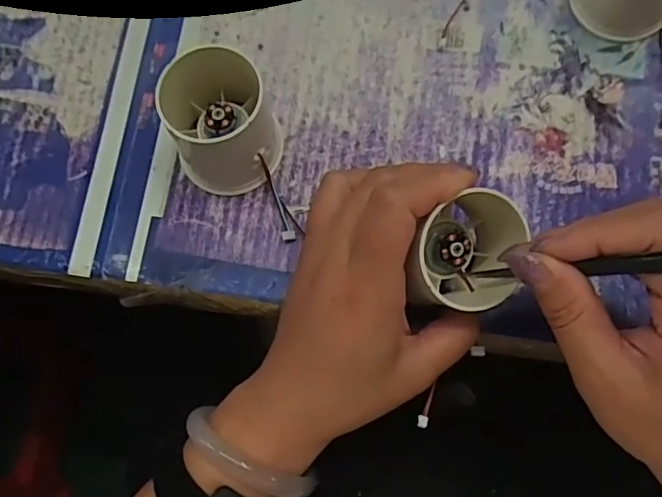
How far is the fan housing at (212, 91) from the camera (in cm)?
28.4
